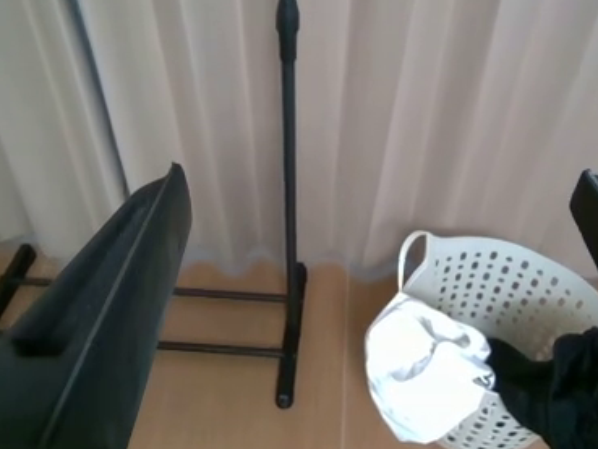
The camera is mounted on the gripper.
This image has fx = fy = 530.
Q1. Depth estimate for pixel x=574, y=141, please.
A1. 110.3 cm

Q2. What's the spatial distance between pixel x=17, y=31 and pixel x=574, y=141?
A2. 117.2 cm

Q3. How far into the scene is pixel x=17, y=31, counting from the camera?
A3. 107.1 cm

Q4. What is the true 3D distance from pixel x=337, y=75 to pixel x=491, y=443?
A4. 80.0 cm

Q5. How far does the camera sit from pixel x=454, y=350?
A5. 89.9 cm

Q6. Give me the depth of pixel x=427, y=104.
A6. 108.9 cm

